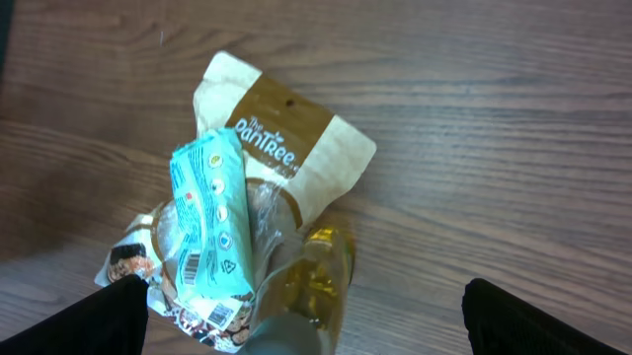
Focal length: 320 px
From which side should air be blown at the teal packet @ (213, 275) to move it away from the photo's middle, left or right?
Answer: right
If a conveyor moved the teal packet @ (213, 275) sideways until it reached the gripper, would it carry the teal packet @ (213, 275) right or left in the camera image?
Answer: right
